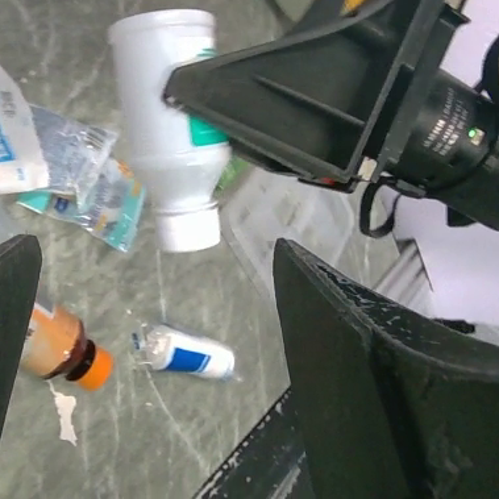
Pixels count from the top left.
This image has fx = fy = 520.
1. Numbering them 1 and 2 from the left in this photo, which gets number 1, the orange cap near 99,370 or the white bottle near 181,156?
the orange cap
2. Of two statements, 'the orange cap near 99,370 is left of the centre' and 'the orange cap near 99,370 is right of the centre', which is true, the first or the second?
the first
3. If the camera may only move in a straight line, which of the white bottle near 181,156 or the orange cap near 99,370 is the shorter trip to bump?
the white bottle
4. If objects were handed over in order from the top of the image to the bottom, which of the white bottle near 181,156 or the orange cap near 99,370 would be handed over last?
the orange cap
